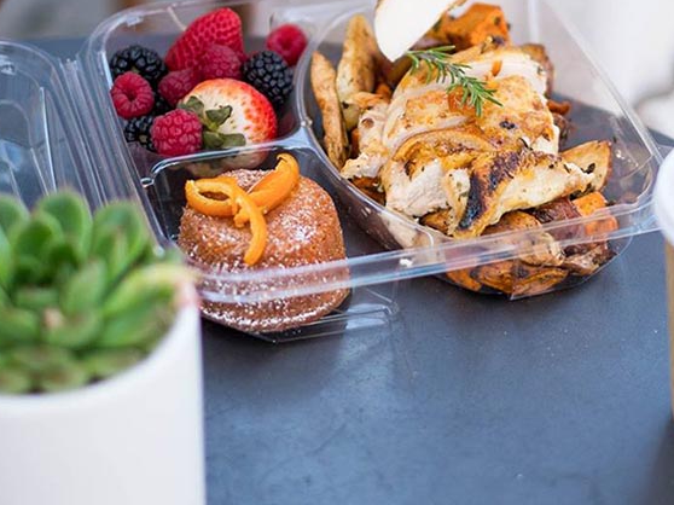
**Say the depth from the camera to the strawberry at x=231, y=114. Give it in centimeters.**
86.8 centimeters or so.

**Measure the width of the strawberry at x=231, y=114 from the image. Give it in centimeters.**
Around 3.3 centimeters, I'd say.

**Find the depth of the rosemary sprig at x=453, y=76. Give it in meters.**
Depth: 0.842 meters.

